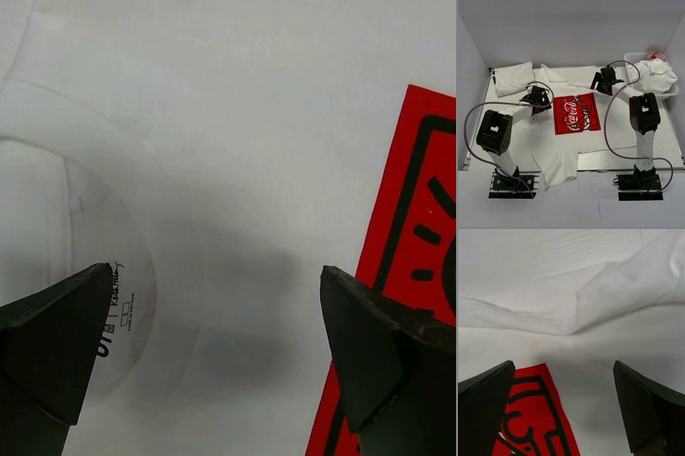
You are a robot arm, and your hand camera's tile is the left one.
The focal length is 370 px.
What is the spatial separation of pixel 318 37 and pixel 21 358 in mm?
165

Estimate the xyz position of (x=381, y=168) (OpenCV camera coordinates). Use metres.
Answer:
(0.073, -0.028, 0.177)

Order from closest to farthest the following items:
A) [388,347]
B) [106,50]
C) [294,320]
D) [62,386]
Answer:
[388,347], [62,386], [106,50], [294,320]

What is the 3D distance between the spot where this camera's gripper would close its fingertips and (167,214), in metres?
0.04

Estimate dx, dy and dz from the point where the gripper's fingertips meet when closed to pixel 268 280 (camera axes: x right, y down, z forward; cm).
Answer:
(2.5, 0.7, 3.1)

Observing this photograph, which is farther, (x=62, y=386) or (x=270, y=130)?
(x=270, y=130)

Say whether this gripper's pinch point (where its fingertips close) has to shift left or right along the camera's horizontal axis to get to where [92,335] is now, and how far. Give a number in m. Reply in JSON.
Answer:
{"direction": "left", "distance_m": 0.042}

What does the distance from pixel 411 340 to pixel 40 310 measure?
88 millimetres

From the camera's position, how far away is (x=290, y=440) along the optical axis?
197 mm

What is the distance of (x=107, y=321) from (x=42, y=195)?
0.212 ft

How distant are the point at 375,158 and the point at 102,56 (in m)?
0.13

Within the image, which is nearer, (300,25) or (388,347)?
(388,347)

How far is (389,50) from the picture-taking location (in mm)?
169

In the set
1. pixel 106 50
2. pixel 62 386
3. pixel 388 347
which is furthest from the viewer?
pixel 106 50

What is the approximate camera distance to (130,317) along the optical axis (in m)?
0.18

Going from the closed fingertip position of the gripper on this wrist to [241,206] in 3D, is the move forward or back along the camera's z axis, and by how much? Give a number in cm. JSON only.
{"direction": "forward", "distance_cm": 2.3}

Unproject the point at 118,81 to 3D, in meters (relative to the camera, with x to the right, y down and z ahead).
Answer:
(-0.047, -0.063, 0.159)

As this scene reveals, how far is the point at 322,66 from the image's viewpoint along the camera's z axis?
167mm

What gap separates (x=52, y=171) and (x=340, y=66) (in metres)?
0.14

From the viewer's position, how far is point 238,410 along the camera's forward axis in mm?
191

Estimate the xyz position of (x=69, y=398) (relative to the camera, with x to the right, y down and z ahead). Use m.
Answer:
(-0.048, 0.051, 0.111)

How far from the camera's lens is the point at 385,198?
0.589 feet

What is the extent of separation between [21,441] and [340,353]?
0.09 m

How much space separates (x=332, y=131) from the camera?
0.565 ft

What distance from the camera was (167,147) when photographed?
16.6 cm

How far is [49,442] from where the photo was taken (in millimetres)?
99

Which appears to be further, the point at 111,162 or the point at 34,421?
the point at 111,162
